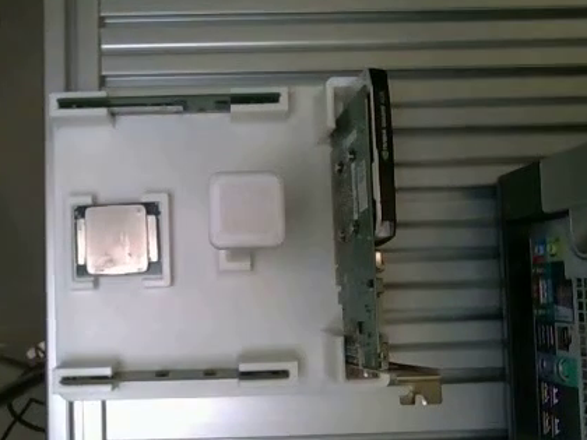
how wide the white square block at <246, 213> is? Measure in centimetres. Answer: 2.8 centimetres
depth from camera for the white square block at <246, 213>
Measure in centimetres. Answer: 20.7 centimetres
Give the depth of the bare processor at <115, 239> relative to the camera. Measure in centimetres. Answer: 33.7 centimetres
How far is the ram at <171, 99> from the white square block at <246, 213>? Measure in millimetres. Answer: 153 millimetres
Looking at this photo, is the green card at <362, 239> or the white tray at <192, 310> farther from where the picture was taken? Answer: the white tray
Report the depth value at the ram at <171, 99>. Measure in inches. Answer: 13.1 inches
